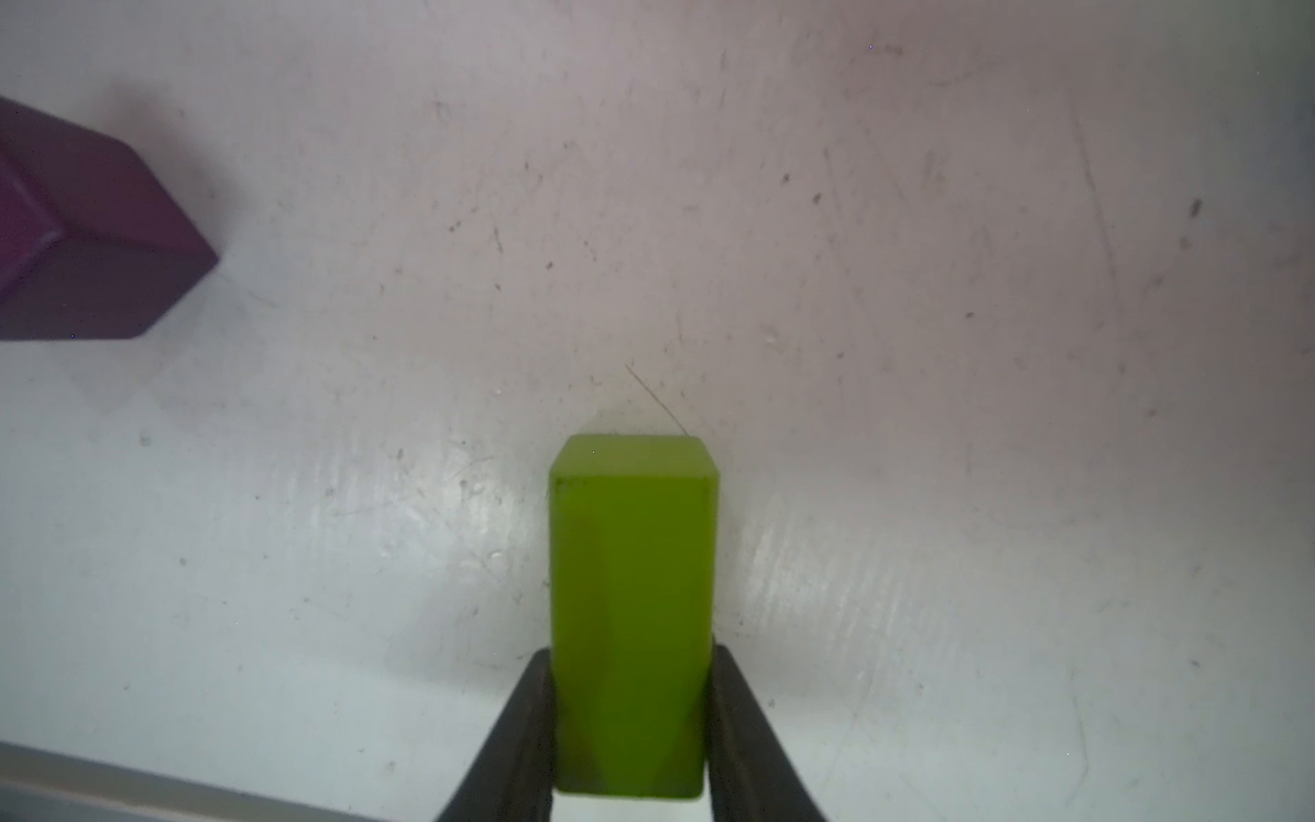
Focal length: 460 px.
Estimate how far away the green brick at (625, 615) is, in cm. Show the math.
True size: about 2.8 cm
Opposite edges: (551, 615), (710, 617)
Size in the image = sqrt((710 - 551)^2 + (617 - 615)^2) = 159 px
Depth = focal length * true size / size in the image = 460 * 2.8 / 159 = 8.1 cm
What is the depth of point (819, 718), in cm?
12.3
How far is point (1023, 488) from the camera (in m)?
0.11
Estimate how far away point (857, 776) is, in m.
0.12
